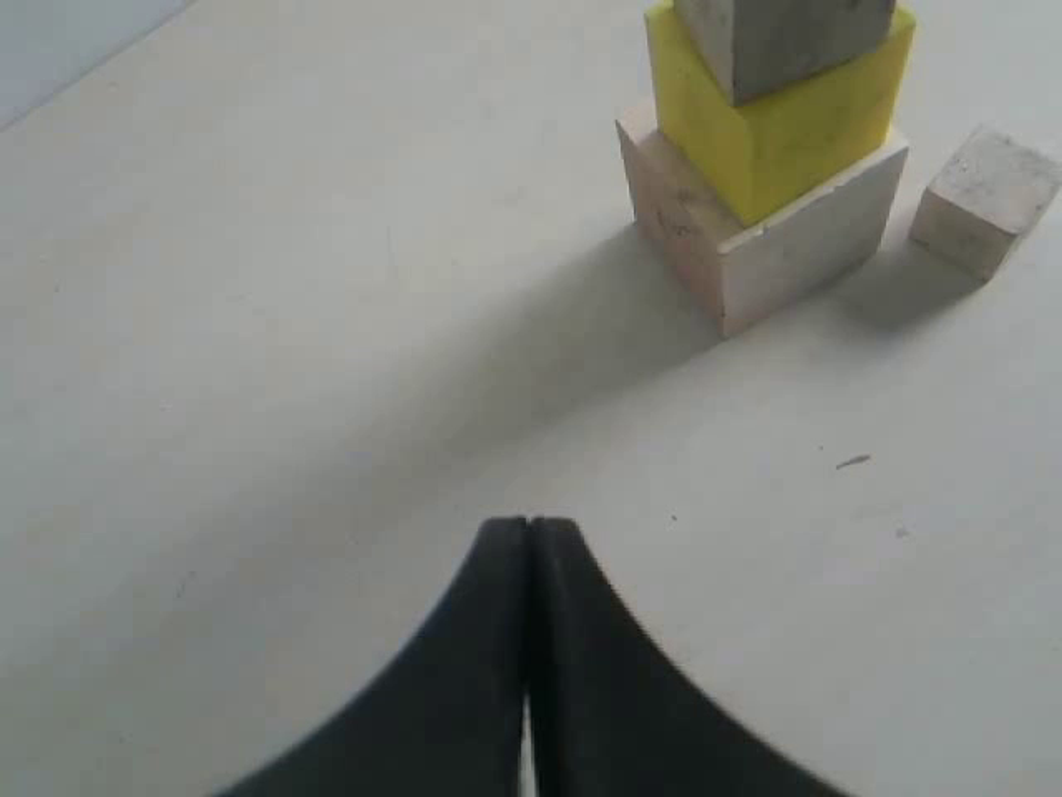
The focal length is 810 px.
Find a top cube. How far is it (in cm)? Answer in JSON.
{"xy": [760, 45], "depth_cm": 23.3}
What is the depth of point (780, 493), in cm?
34.2
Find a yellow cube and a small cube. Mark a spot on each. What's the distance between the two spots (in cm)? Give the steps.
Yellow cube: pixel (765, 150), depth ≈ 26.6 cm
Small cube: pixel (998, 186), depth ≈ 32.8 cm
Offset across the image ≈ 11.0 cm
Depth offset = 32.8 − 26.6 = 6.2 cm
Straight-line distance = √(offset across the image² + depth offset²) = √(11.0² + 6.2²) = 12.6 cm
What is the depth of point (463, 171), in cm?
44.4
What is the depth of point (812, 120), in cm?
26.4
